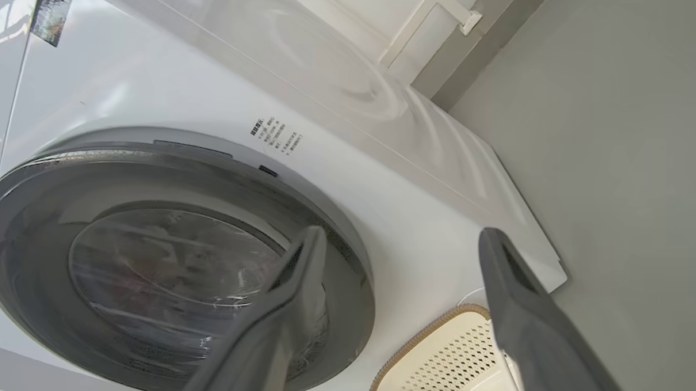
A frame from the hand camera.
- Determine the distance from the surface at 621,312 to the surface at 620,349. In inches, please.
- 1.8 in.
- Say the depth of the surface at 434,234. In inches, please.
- 18.9 in.
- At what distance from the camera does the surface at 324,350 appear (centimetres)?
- 56.0 cm.
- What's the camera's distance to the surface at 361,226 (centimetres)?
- 47.5 cm.
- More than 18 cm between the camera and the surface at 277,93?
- Yes.
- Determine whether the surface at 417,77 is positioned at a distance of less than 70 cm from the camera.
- No.
